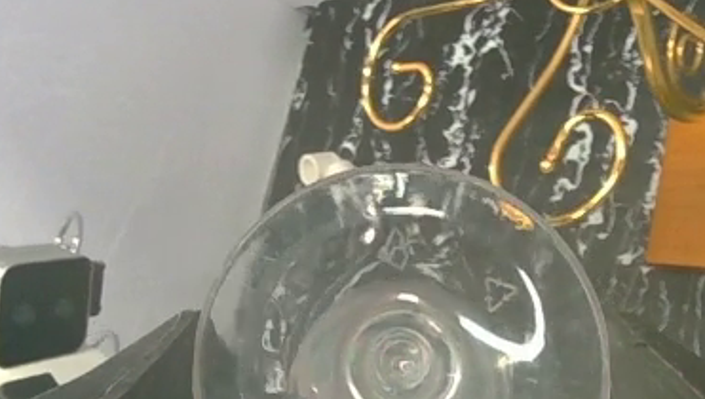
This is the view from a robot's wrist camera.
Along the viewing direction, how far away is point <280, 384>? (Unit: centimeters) ~13.6 cm
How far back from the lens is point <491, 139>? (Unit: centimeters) ~76.2 cm
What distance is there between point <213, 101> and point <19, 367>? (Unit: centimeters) ~69.2 cm
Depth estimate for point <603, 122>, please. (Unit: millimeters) ~684 mm
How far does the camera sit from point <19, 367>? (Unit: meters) ~0.321 m
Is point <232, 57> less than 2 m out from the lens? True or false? true
